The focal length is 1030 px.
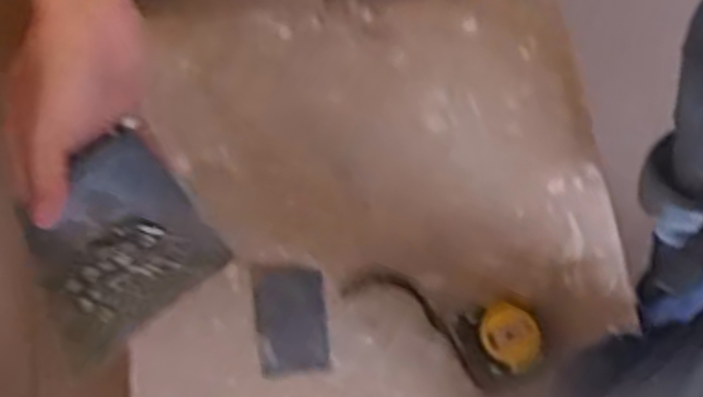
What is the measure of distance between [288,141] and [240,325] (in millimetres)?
183

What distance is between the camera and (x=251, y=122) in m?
0.960

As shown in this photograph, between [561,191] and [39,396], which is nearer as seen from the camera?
[561,191]

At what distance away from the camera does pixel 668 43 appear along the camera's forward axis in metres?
1.946

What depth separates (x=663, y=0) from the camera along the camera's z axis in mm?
1973

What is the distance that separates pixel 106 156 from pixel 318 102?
16.12 inches

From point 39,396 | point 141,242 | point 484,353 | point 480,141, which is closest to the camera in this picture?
point 141,242

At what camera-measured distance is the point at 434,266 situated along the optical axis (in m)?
0.880

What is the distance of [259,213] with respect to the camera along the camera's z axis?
3.002 ft

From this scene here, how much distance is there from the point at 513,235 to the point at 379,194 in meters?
0.126

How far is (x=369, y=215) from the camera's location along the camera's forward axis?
2.991 feet

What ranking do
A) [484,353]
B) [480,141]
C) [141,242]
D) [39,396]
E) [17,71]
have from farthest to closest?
[39,396], [480,141], [484,353], [141,242], [17,71]

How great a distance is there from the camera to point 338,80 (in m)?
0.978

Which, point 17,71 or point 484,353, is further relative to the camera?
point 484,353

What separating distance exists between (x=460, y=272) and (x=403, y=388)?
0.113 meters

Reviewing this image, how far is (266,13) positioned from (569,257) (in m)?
0.376

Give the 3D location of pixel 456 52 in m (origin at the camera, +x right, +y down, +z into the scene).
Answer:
(0.101, -0.140, 0.986)

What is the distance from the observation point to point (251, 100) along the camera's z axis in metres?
0.970

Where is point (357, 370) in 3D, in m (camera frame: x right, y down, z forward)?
(0.005, 0.141, 0.842)

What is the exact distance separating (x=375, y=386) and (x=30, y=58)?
42.4 cm

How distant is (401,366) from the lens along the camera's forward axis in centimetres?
84.1

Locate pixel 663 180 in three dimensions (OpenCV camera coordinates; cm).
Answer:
(22.3, -1.3, 72.3)

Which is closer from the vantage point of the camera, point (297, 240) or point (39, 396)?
point (297, 240)
